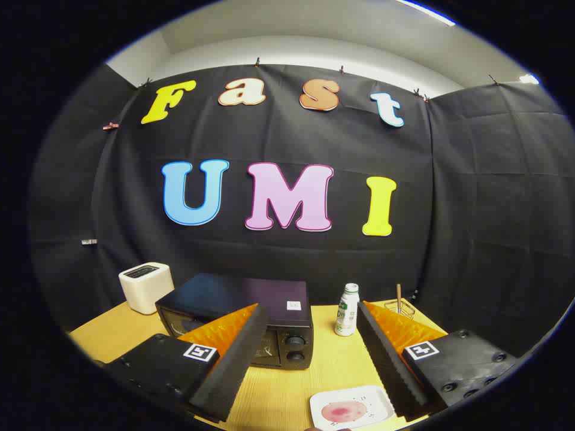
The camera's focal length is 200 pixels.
(1) Work out how far the black boxy toaster oven at column 271, row 297 is from the camera's viewpoint. I need it in meters.
Solution: The estimated depth of the black boxy toaster oven at column 271, row 297 from the camera is 0.397 m.
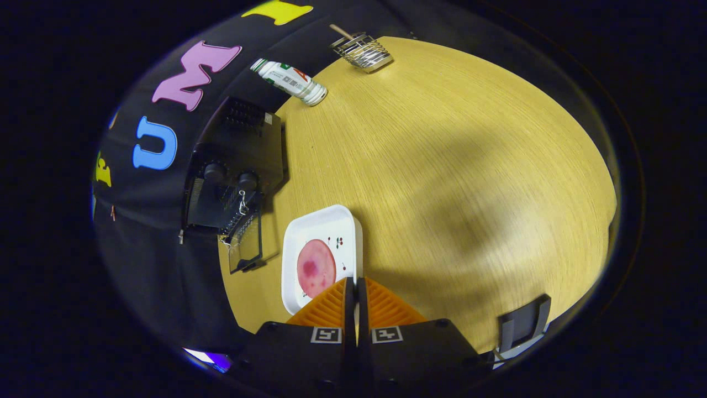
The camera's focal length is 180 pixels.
(2) Work out how far the white bottle at column 289, row 81 is from the camera's viewpoint. I need it in meters.
Solution: The estimated depth of the white bottle at column 289, row 81 from the camera is 0.262 m.
